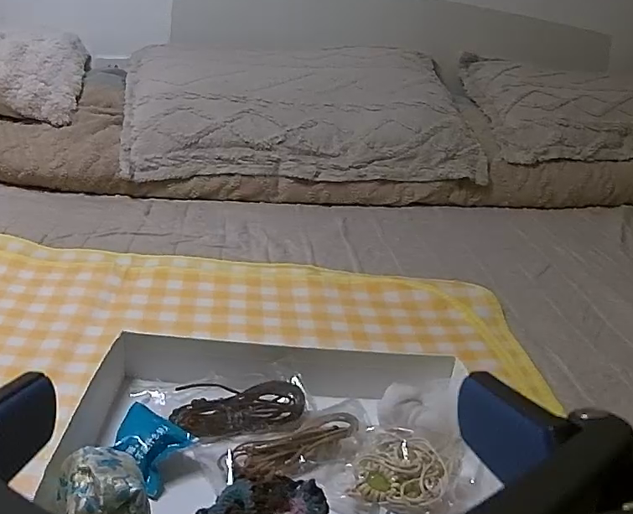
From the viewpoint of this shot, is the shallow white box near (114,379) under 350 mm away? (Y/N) N
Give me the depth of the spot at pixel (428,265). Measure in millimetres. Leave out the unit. 887
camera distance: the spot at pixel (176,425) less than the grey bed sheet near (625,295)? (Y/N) Y
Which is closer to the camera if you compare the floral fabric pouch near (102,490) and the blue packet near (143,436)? floral fabric pouch
